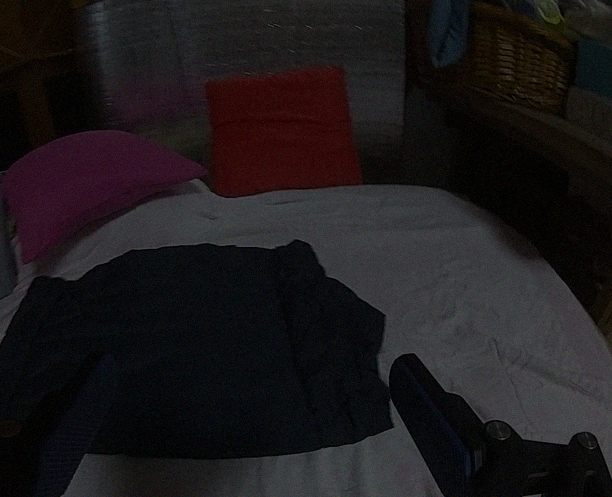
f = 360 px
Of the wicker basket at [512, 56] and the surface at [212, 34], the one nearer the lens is the wicker basket at [512, 56].
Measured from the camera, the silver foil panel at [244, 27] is 889 mm away.
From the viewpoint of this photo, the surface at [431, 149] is 1147 mm away.
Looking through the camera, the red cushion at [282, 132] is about 922 mm away.
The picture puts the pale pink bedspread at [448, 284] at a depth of 542 mm.
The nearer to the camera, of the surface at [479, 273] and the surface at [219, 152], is the surface at [479, 273].
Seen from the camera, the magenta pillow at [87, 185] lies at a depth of 556 mm.
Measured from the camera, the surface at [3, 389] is 282 mm away.
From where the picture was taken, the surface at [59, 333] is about 362 mm away.
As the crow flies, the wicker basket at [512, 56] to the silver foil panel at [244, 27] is 721 mm.
